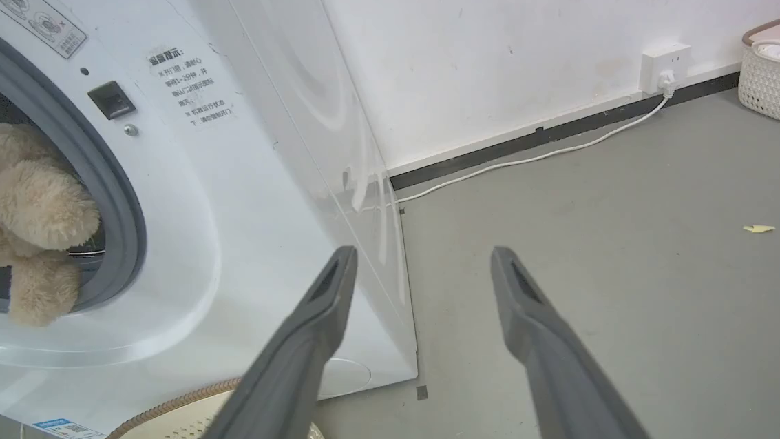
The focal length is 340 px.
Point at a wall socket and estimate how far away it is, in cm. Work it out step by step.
Location: (668, 58)
Edges: (640, 74), (691, 61)
Span in pixels = √((691 − 640)² + (74 − 61)²) = 53 px
Real span ≈ 11.2 cm
Distance = focal length × real span / span in pixels = 340 × 11.2 / 53 = 71.8 cm
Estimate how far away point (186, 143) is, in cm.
23.2
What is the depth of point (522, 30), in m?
0.685
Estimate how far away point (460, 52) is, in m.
0.704
